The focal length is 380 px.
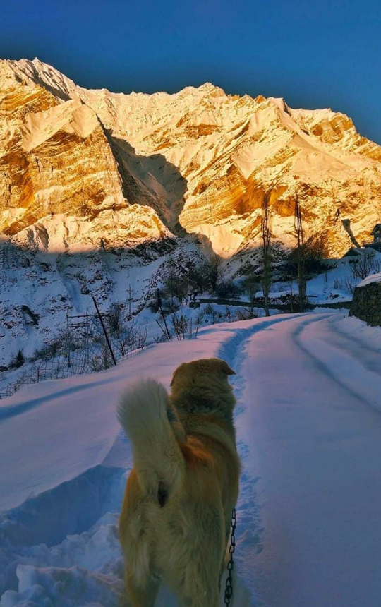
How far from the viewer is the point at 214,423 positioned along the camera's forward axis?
2.00 meters

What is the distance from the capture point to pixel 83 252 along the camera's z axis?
6297cm

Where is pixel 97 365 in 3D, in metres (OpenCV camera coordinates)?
(-2.28, 1.53, 9.25)

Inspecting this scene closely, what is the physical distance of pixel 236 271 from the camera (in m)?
57.0

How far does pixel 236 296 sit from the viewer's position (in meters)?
38.7

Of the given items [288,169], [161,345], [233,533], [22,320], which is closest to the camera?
[233,533]

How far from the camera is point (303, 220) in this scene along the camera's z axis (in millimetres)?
63656

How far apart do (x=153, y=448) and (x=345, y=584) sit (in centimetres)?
130

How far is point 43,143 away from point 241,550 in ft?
272

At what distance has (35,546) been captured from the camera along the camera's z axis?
1.95 m

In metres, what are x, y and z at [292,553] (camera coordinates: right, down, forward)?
(0.56, 1.37, 2.06)

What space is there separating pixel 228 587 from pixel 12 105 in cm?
9651

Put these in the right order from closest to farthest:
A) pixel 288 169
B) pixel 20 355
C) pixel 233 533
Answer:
pixel 233 533 < pixel 20 355 < pixel 288 169

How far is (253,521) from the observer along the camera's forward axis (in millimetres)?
2334

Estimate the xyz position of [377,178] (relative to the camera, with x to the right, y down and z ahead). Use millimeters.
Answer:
(34416, -22966, 69500)

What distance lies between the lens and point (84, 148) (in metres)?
72.2

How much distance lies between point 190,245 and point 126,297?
1673 centimetres

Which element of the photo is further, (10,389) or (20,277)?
(20,277)

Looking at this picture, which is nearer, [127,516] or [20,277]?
[127,516]

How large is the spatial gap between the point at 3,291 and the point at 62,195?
78.5ft

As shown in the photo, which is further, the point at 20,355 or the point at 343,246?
the point at 343,246

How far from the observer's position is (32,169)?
71.7 m

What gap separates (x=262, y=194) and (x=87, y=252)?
34263 mm
